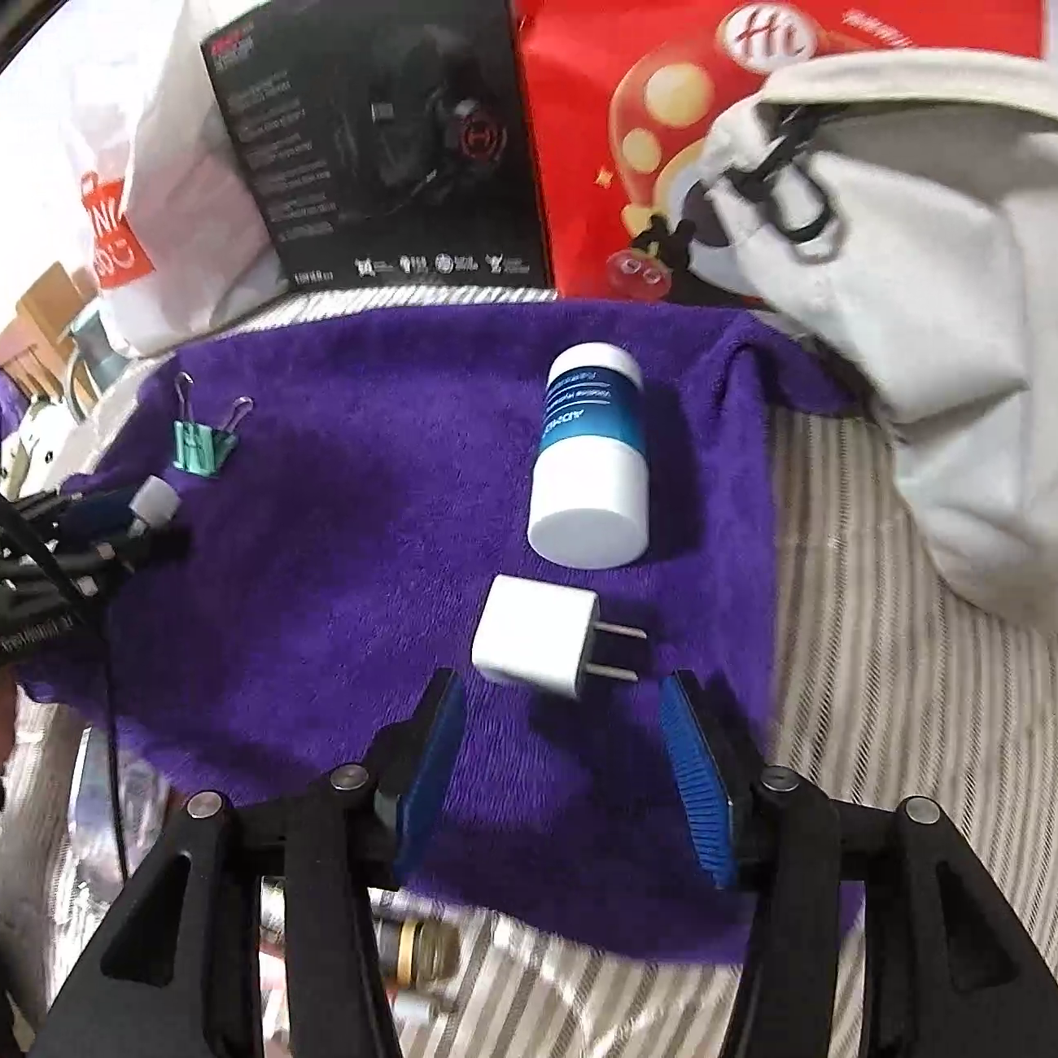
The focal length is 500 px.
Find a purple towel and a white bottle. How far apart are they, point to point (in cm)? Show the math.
Purple towel: at (357, 526), depth ≈ 18.2 cm
White bottle: at (588, 519), depth ≈ 13.7 cm
Difference across the image ≈ 8.6 cm
Depth difference = 18.2 - 13.7 = 4.5 cm
Total distance = sqrt(difference across the image^2 + depth difference^2) = sqrt(8.6^2 + 4.5^2) = 9.7 cm
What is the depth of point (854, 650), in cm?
14.3
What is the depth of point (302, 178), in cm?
21.4
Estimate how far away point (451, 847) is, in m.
0.121
